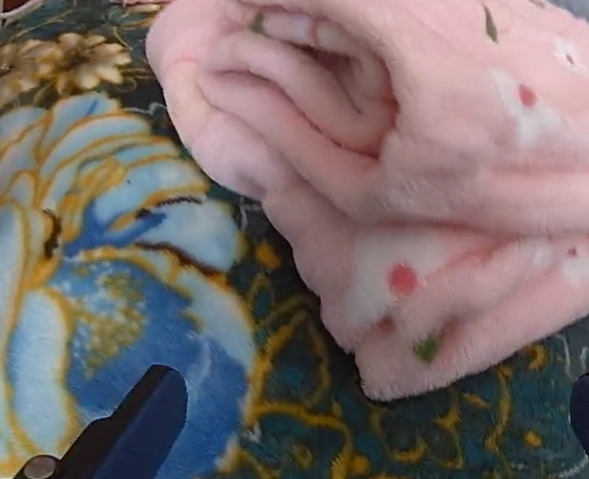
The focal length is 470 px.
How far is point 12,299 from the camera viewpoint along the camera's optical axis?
163mm

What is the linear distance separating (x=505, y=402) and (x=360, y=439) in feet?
0.18

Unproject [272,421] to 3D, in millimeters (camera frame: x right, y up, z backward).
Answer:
(-9, -58, -141)

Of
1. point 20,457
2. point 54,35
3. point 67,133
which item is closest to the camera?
point 20,457

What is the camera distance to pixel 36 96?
248mm

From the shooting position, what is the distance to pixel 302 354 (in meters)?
0.16

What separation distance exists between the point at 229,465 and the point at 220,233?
0.301 ft

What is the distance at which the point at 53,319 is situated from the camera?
0.520ft

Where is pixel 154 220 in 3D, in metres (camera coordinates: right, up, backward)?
(-0.059, 0.007, -0.189)

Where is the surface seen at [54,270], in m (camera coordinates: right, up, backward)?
(-0.099, -0.013, -0.172)

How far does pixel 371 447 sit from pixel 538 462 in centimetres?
6.0

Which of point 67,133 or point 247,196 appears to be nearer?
point 247,196

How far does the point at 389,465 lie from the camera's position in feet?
0.43

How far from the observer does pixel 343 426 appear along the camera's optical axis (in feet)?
0.46

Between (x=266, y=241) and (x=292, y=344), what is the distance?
46 millimetres

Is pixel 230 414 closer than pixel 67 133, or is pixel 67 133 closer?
pixel 230 414

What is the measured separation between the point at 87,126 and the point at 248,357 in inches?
6.21

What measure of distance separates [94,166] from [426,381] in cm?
17.5

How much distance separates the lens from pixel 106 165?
0.689 feet

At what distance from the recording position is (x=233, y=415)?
14.1 centimetres

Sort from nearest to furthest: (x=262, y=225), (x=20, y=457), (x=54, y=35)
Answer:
1. (x=20, y=457)
2. (x=262, y=225)
3. (x=54, y=35)

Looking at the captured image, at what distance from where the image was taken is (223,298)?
0.17 m

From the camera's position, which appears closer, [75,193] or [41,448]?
[41,448]
